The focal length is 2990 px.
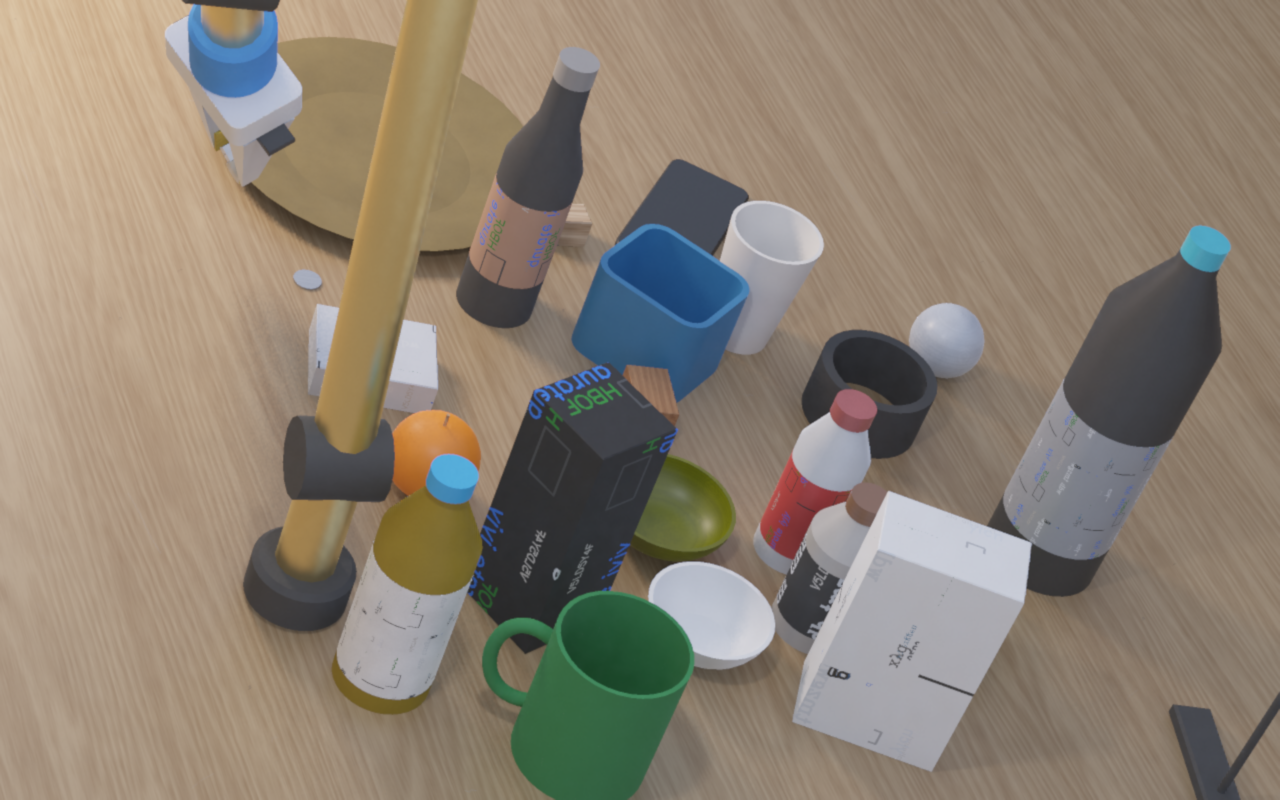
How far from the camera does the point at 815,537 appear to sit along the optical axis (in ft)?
6.687

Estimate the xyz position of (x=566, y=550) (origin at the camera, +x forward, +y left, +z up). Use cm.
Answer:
(193.6, 4.8, -9.8)

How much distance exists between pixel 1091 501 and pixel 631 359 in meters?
0.356

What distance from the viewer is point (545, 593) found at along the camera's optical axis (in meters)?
1.965

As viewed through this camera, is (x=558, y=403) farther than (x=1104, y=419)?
No

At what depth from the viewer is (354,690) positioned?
191.5 cm

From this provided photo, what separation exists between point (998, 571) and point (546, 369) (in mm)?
437

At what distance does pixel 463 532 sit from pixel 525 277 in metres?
0.413

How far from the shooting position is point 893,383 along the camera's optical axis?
7.591ft

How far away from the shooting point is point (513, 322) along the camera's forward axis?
2.247 meters

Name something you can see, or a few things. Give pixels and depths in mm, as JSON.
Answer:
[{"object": "coin", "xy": [307, 280], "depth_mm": 2216}, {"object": "bottle", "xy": [410, 593], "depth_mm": 1851}]

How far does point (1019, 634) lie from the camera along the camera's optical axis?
7.106 feet

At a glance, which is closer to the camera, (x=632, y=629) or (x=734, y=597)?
(x=632, y=629)

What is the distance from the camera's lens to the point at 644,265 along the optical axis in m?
2.288

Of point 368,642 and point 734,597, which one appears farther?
point 734,597

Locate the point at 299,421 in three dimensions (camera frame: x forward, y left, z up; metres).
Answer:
(1.878, 0.214, -0.014)

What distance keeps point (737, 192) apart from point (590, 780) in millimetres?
703

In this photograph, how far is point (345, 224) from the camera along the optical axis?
2.260m
